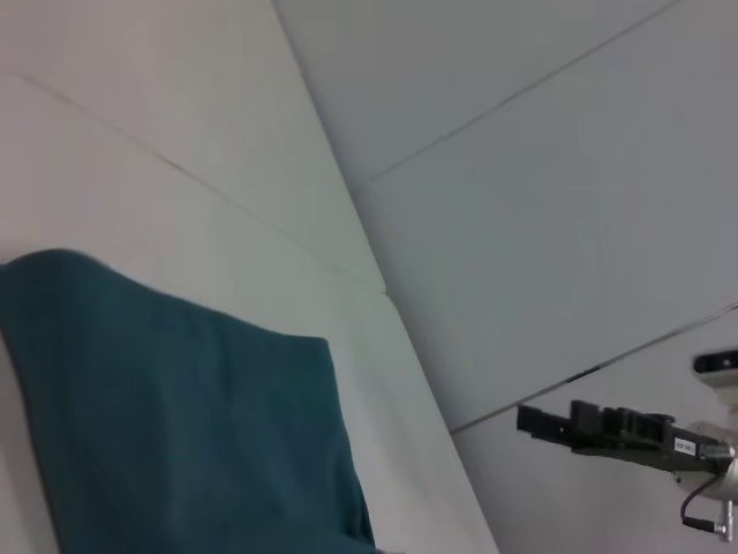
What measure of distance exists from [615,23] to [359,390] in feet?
2.00

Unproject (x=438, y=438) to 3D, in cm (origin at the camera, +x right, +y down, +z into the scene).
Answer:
(9.1, 18.6, 83.9)

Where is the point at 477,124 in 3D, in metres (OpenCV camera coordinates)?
(0.160, -0.220, 0.977)

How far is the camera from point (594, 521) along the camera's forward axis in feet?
2.72

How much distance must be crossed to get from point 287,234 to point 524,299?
35.6 cm

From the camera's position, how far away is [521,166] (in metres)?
0.94

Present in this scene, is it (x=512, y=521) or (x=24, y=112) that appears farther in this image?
(x=512, y=521)

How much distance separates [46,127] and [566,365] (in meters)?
0.66

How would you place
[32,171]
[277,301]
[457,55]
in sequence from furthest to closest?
[457,55]
[277,301]
[32,171]

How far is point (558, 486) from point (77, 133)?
673 millimetres

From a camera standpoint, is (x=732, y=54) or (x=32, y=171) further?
(x=732, y=54)

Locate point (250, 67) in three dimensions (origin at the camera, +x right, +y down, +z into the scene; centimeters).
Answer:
(-13.8, -26.6, 87.4)

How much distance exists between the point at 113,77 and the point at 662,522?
72.8 centimetres

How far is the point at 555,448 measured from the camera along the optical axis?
0.86m

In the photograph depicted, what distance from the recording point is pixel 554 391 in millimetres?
872

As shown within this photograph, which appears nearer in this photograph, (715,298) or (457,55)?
(715,298)

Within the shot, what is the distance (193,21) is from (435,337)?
19.21 inches

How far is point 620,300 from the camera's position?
86.1 centimetres

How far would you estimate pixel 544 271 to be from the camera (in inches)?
35.56

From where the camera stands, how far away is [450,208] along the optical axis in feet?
3.19

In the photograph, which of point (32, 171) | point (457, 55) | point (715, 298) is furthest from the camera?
point (457, 55)

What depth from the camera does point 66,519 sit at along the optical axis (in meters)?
0.29

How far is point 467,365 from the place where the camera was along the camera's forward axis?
92.0 centimetres
